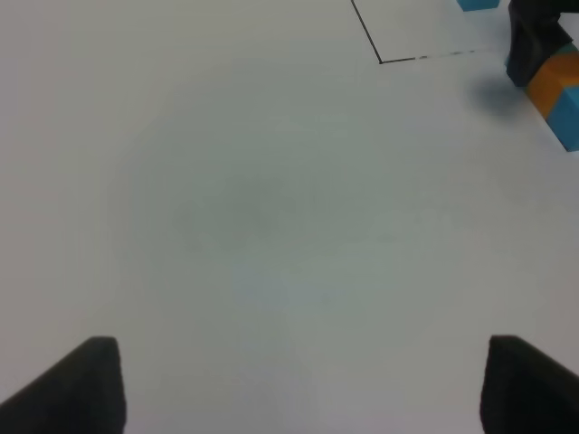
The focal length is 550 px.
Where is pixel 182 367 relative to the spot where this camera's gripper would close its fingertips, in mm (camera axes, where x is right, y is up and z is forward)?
(-75, -64, 228)

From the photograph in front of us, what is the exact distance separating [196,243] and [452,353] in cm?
31.0

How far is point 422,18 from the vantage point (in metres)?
0.59

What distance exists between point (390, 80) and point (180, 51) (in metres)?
0.20

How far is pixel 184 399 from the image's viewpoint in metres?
0.34

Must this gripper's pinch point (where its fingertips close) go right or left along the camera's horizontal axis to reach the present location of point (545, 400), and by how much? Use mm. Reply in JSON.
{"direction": "right", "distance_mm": 39}

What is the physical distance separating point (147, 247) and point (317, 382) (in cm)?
15.7

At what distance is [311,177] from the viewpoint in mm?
451

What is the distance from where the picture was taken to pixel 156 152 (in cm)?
45.6

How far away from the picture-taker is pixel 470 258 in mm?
416

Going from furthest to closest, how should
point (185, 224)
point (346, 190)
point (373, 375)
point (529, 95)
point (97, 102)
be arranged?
point (529, 95)
point (97, 102)
point (346, 190)
point (185, 224)
point (373, 375)

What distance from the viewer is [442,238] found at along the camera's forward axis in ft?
1.40

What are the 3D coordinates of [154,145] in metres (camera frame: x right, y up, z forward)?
(-0.117, 0.063, 0.460)

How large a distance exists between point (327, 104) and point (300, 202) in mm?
118

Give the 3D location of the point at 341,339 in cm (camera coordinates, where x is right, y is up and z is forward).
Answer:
(3.2, -8.0, 37.0)

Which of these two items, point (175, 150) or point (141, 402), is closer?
point (141, 402)

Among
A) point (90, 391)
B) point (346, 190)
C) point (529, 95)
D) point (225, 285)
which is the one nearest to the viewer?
point (90, 391)

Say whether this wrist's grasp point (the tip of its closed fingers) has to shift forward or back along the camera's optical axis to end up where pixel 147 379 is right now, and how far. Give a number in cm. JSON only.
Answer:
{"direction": "back", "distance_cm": 1.8}

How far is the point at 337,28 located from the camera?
57.0 cm

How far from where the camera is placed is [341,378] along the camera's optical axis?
1.162 feet

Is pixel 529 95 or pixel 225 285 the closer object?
pixel 225 285

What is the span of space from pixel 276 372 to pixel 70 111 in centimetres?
29.0

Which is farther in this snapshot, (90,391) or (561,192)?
(561,192)

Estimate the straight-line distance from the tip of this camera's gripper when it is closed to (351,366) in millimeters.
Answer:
247

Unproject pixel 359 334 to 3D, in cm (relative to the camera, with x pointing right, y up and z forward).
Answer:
(4.4, -7.8, 37.3)

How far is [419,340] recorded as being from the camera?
37.4 centimetres

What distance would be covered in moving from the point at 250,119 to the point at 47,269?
0.679 feet
